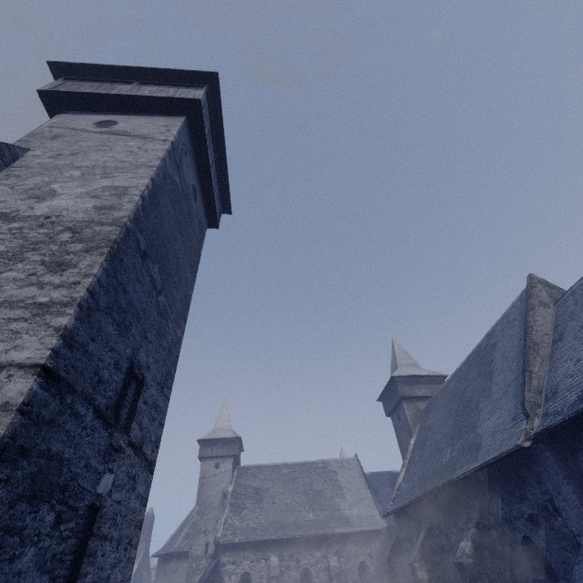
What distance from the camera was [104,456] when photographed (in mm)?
3486

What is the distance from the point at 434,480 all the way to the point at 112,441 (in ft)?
46.0

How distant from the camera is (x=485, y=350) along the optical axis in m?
14.3

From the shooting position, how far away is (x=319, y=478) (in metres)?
27.9

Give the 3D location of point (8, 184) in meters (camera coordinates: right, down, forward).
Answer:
(-4.58, -1.73, 4.72)

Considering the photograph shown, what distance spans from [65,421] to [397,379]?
74.8ft

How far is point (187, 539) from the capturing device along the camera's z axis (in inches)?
1083

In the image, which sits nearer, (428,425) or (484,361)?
(484,361)

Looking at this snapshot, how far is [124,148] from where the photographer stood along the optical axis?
5863 mm

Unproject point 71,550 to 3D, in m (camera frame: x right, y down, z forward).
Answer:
(-2.18, 2.57, 2.89)

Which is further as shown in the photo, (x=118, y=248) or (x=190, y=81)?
(x=190, y=81)

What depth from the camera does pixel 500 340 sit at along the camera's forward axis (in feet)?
42.5

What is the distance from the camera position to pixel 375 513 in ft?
79.9

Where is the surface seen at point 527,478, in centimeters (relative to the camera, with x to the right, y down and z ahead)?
(658, 521, 811)

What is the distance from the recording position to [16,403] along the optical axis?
2.34 m

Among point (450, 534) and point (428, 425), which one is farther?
point (428, 425)

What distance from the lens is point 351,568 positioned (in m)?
21.6

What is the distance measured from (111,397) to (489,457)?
422 inches

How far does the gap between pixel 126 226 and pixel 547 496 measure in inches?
451

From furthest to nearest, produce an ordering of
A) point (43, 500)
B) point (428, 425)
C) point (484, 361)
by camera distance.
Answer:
1. point (428, 425)
2. point (484, 361)
3. point (43, 500)

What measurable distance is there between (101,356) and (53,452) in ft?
3.50

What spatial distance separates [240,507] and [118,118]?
28939mm

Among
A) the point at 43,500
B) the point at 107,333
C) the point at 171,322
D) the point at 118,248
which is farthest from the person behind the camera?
the point at 171,322
